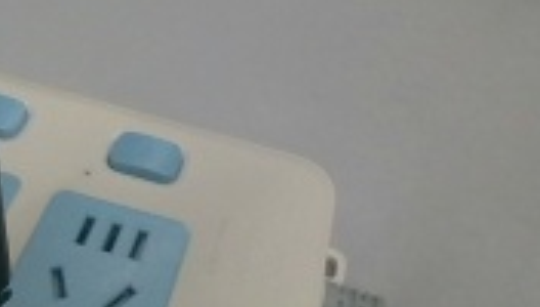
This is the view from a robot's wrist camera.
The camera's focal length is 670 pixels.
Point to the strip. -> (x=124, y=250)
